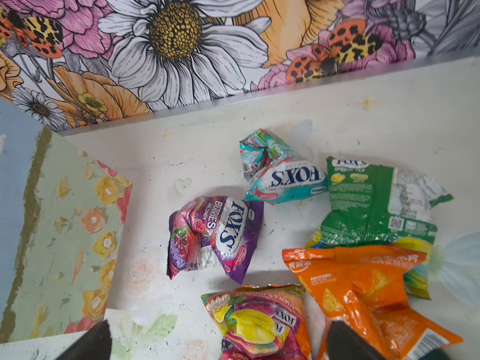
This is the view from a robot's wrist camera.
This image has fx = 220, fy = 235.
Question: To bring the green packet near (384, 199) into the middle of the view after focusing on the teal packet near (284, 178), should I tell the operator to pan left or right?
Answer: right

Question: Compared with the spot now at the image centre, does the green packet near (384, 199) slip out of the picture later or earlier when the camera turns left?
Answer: earlier

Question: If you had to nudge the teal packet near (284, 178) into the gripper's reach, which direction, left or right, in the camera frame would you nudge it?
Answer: left

